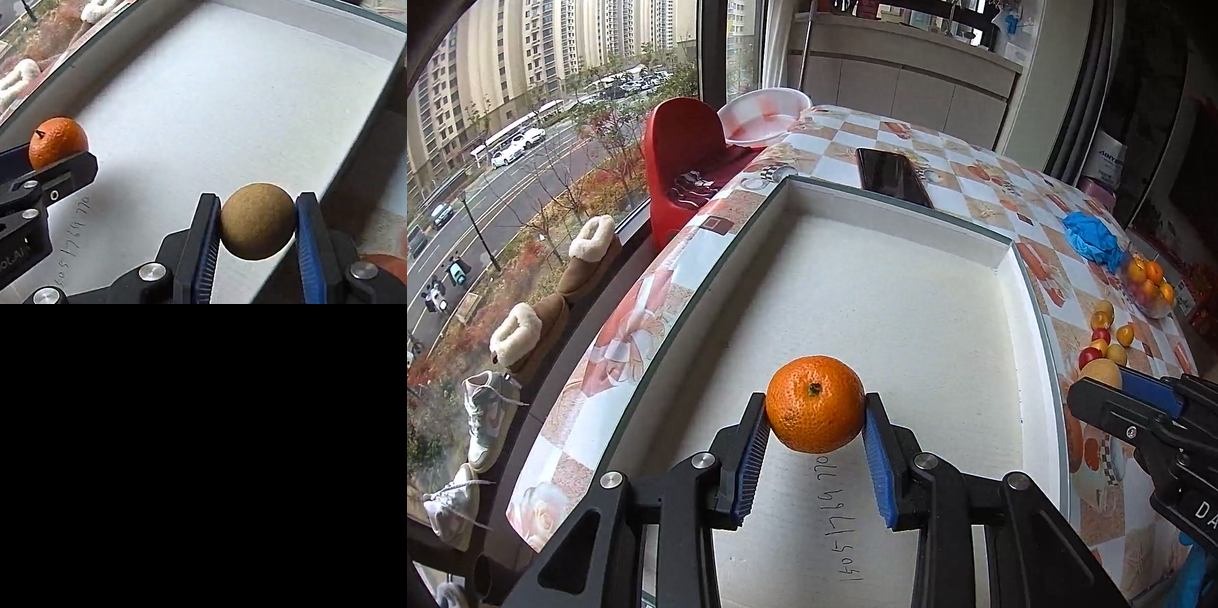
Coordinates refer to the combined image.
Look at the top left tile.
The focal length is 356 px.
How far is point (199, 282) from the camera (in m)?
0.076
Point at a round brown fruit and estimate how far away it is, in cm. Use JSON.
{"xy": [257, 221], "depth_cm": 10.5}
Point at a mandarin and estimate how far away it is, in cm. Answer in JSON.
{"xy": [58, 142], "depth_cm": 16.8}
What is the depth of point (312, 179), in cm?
19.6
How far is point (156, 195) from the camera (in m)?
0.201
